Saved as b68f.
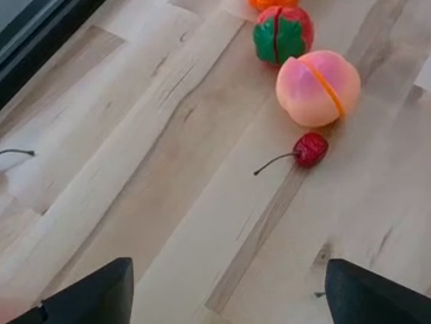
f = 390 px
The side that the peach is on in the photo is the right.
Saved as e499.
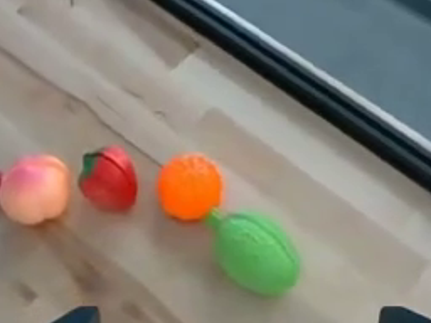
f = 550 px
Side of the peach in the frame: left.
